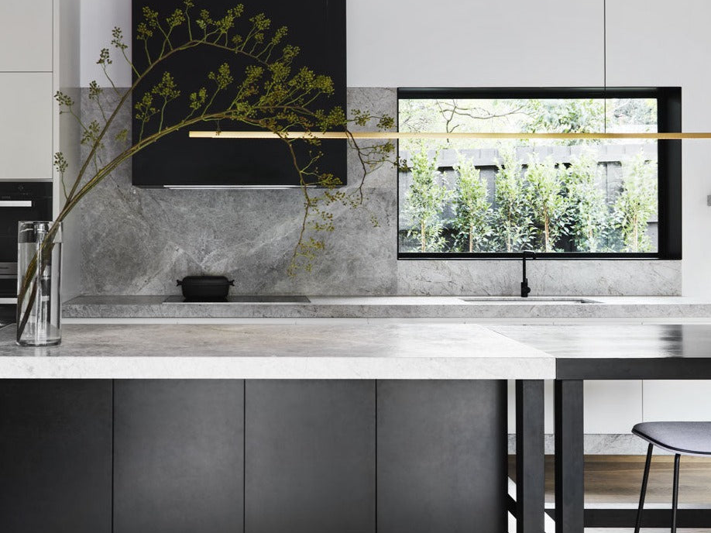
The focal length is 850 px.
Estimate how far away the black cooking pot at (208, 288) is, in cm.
461.3
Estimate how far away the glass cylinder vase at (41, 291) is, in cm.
252.5
